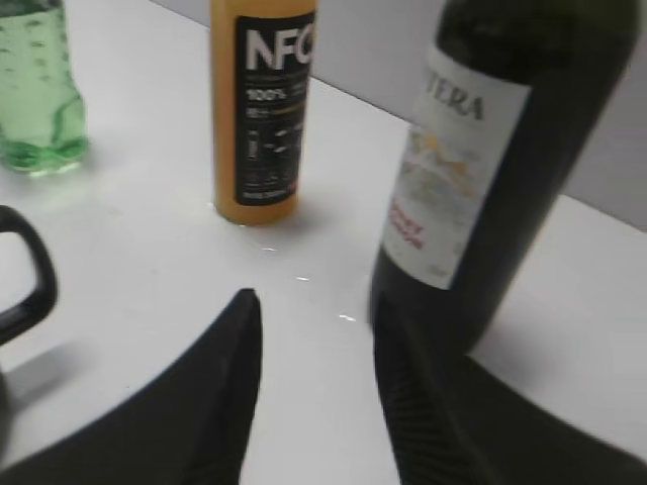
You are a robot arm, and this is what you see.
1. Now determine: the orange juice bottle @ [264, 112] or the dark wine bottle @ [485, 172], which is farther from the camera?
orange juice bottle
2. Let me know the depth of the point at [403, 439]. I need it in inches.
3.9
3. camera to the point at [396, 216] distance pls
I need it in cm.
19.4
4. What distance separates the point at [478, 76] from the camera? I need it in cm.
14.6
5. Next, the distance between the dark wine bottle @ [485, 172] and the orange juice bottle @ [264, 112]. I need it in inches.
4.7
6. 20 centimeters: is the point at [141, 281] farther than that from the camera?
Yes
